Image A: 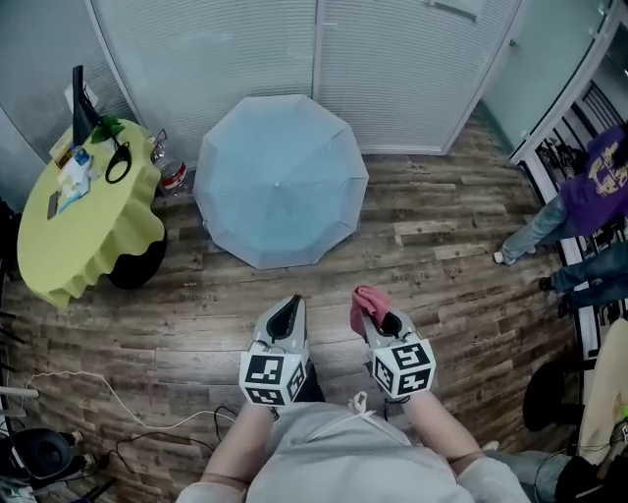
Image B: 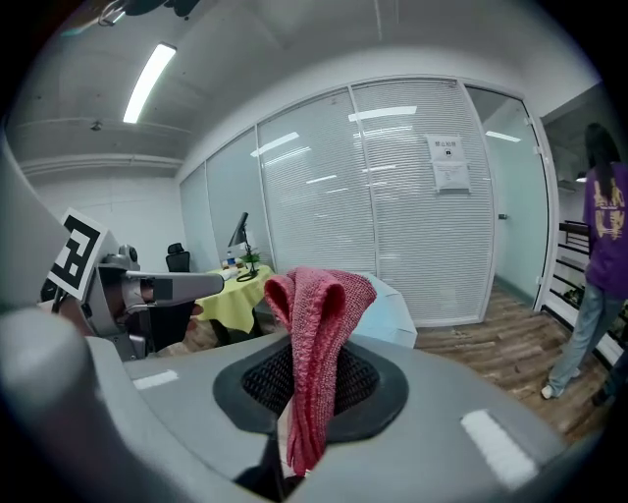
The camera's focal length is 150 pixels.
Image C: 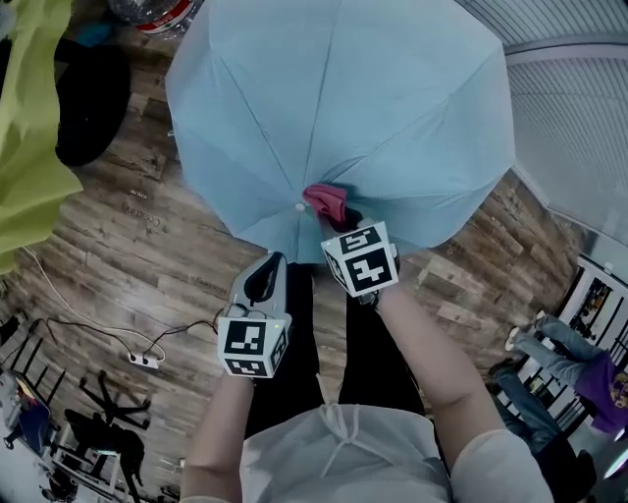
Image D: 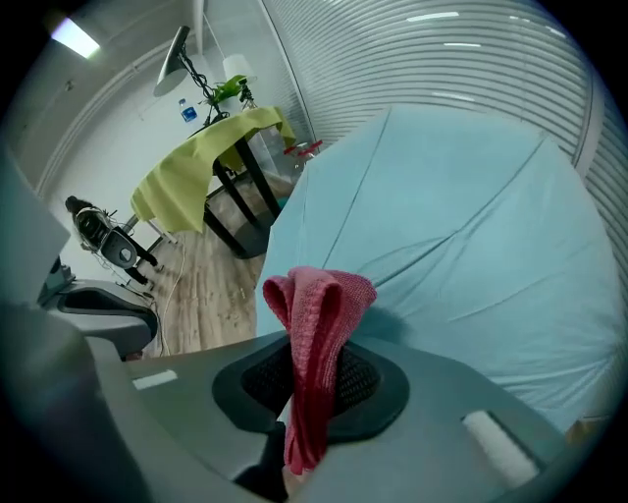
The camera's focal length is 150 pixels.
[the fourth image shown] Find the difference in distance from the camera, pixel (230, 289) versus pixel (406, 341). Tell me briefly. Roughly 86 cm.
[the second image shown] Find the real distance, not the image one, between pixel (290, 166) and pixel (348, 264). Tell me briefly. Estimated: 125 cm.
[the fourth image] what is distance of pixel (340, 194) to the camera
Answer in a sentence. It's 22 cm away.
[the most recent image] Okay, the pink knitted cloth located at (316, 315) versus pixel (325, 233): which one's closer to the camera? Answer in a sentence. The pink knitted cloth located at (316, 315) is in front.
